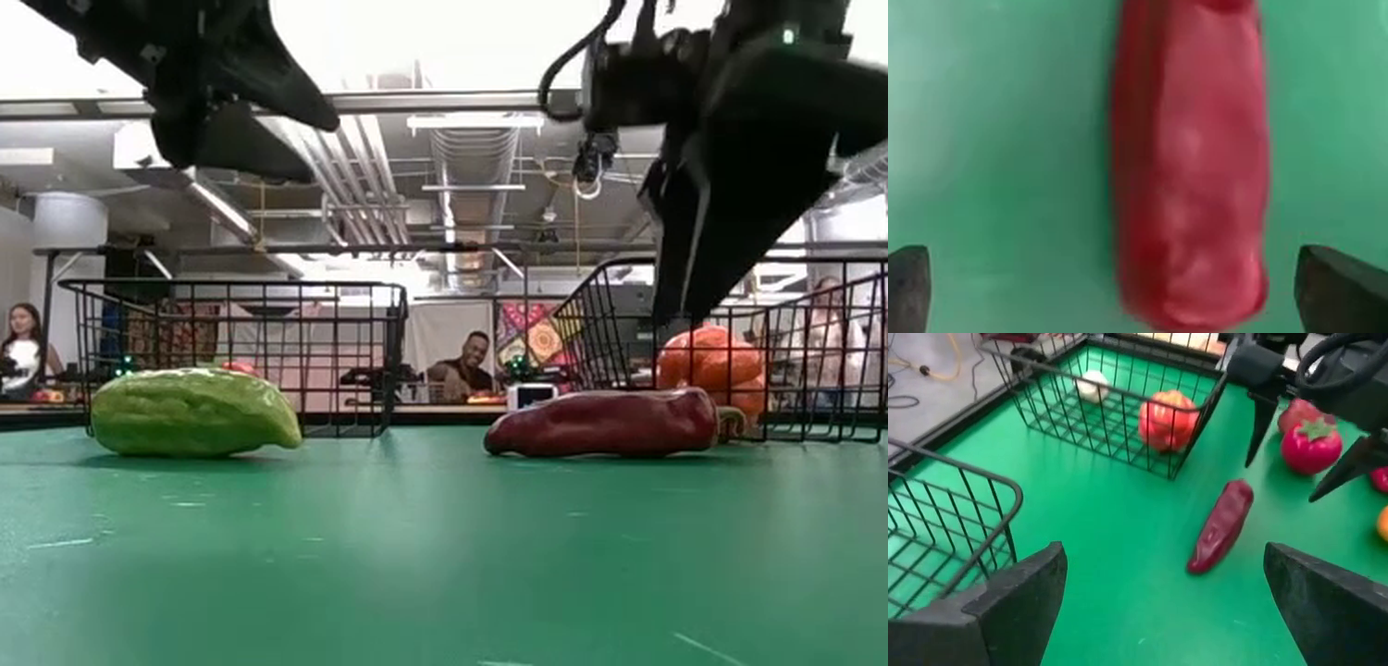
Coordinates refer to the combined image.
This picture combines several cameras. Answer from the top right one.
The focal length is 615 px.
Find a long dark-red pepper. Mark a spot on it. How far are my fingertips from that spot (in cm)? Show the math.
Where the fingertips would meet: pixel (1130, 279), depth ≈ 10.9 cm
Long dark-red pepper: pixel (1187, 123), depth ≈ 15.3 cm
Ahead = object depth - fingertip depth = 15.3 - 10.9 = 4.4 cm
Right of the fingertips ≈ 1.9 cm
Down from the fingertips ≈ -3.1 cm
Straight-line distance = √(ahead² + right² + down²) = √(4.4² + 1.9² + (-3.1)²) = 5.7 cm
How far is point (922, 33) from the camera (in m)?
0.179
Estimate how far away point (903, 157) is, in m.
0.178
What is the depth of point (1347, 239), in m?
0.195
